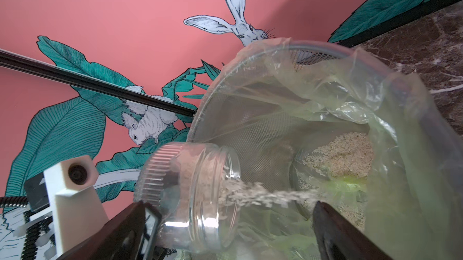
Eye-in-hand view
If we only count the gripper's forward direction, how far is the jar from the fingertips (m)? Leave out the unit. 0.024
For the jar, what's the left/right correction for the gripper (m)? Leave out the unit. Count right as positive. -0.035
